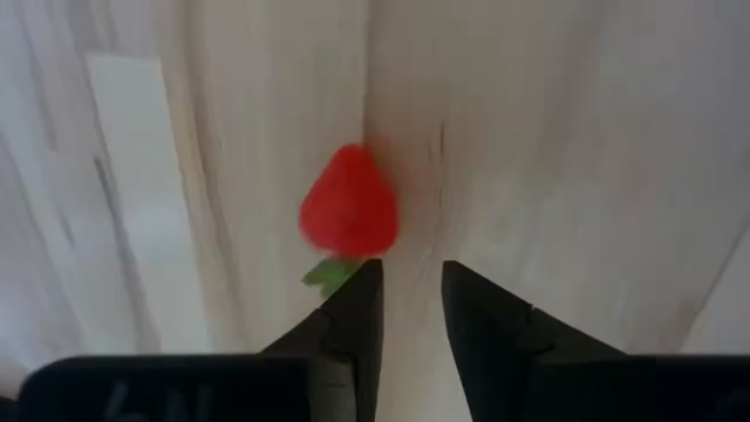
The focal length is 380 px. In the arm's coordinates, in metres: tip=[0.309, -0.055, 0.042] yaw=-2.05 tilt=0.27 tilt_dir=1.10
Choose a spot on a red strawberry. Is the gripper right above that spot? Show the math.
Red strawberry: at (349, 217)
Going straight down, the gripper lands at: (437, 215)
Gap right in the picture: about -0.030 m
Gap up in the picture: about 0.005 m
Picture right, in the arm's axes = (cos(yaw), sin(yaw)) = (cos(-2.05), sin(-2.05)) = (-0.461, -0.887)
Picture up, in the arm's axes = (-sin(yaw), cos(yaw)) = (0.887, -0.461)
Move = gap right * picture right + gap up * picture up = -0.030 * (-0.461, -0.887) + 0.005 * (0.887, -0.461) = (0.018, 0.024) m
Goal = tip + move = (0.309, -0.055) + (0.018, 0.024) = (0.327, -0.031) m
Length of the move = sqrt(0.018^2 + 0.024^2) = 0.030 m
Lined up (within 0.02 m)? 0.030 >= 0.02, so no
